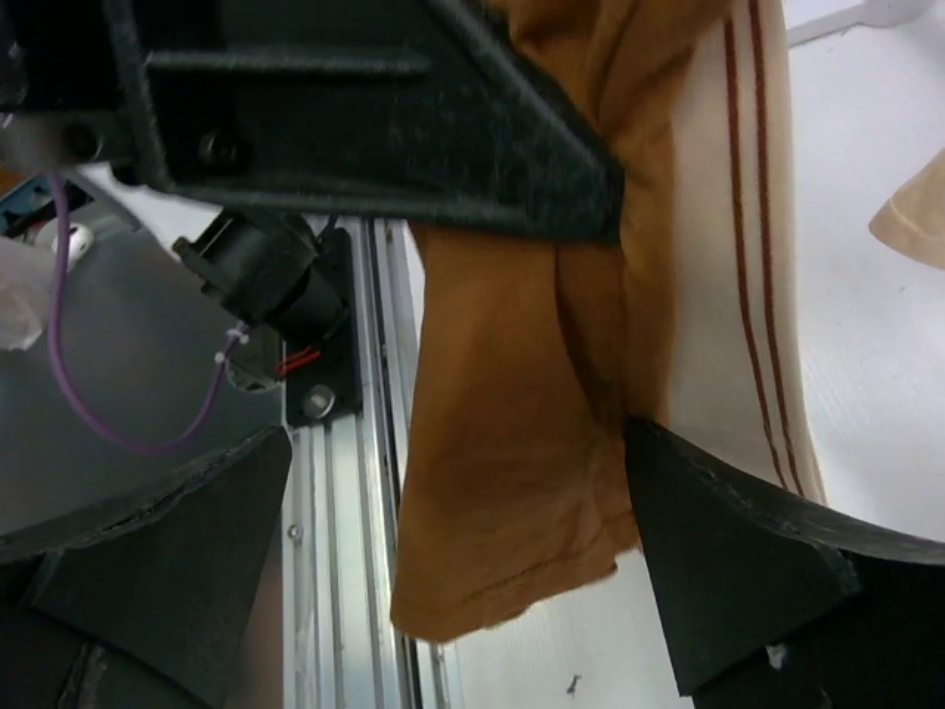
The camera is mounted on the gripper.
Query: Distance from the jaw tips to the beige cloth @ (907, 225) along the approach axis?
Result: Around 230 millimetres to go.
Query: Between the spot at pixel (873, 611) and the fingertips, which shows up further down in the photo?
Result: The spot at pixel (873, 611) is further down in the photo.
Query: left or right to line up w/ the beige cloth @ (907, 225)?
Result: Hmm, right.
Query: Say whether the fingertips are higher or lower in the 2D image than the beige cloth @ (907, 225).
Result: In the 2D image, the fingertips appear lower than the beige cloth @ (907, 225).
